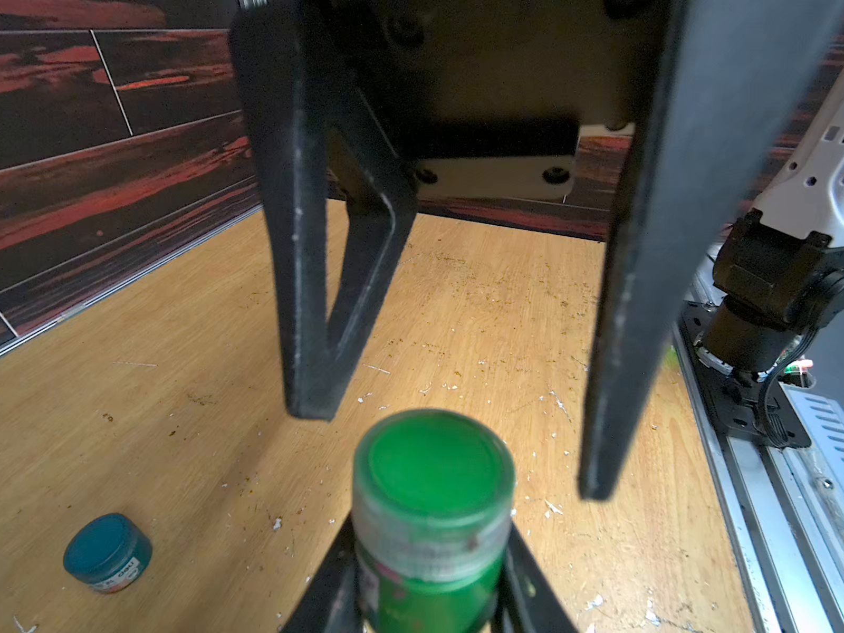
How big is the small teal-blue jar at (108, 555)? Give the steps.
True size ≈ 4.4 cm
Endpoints: (81, 528), (134, 581)
Apparent size = √((134 − 81)² + (581 − 528)²) = 75 px
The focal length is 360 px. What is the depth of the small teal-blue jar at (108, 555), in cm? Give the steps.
Distance = focal length × true size ÷ apparent size = 360 × 4.4 ÷ 75 = 21.1 cm
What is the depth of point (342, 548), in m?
0.078
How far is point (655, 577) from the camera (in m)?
0.239
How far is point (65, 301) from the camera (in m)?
0.451
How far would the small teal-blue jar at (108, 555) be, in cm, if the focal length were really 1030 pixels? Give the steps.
Distance = focal length × true size ÷ apparent size = 1030 × 4.4 ÷ 75 = 60.4 cm
